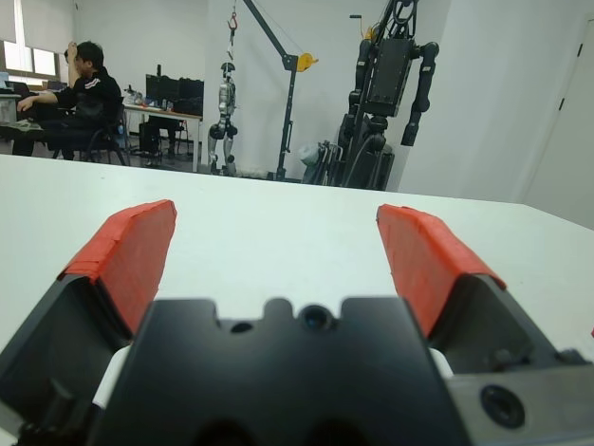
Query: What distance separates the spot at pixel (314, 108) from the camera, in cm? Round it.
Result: 296 cm
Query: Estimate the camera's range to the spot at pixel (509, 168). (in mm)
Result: 2077 mm
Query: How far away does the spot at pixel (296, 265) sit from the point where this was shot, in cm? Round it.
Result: 32 cm
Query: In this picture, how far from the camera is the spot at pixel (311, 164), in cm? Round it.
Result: 303 cm
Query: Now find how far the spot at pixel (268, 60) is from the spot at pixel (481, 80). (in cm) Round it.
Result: 177 cm
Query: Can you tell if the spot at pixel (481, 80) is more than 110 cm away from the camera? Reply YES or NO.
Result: YES
